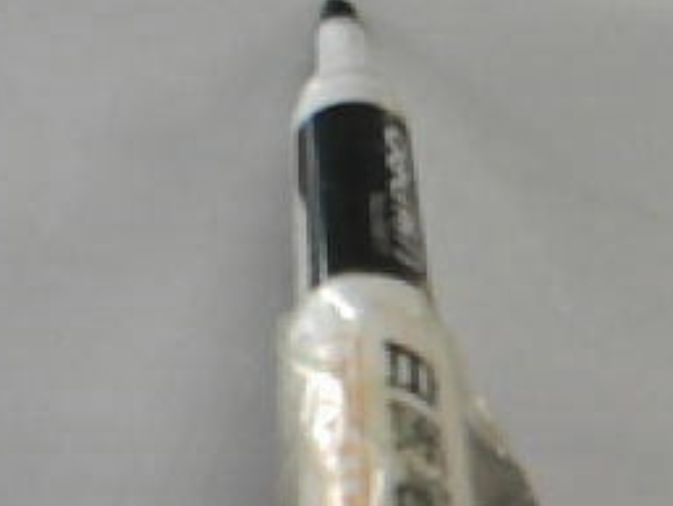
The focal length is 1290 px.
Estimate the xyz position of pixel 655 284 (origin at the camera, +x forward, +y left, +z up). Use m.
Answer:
(0.179, -0.045, -0.004)

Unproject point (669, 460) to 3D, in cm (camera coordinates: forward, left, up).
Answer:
(17.6, -4.6, -2.9)

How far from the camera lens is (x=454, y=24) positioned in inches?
7.36

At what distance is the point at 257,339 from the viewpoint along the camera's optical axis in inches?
7.78

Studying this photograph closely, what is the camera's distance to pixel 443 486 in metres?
0.11

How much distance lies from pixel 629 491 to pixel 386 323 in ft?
0.23

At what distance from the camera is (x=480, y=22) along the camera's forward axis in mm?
186

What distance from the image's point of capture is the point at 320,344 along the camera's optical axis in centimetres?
12.1

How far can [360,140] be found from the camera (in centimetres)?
15.6

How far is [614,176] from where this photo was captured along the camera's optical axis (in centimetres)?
18.2

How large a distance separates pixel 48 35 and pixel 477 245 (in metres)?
0.07

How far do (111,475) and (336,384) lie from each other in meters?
0.09

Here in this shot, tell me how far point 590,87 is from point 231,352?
6.6 centimetres

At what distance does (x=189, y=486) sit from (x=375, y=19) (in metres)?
0.07

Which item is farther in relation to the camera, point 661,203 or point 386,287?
point 661,203

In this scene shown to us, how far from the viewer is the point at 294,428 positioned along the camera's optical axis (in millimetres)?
118

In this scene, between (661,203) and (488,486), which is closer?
(488,486)

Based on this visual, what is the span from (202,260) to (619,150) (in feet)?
0.21

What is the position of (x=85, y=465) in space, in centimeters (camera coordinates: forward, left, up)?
(19.6, 3.8, -3.2)

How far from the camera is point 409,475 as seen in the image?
0.364 feet
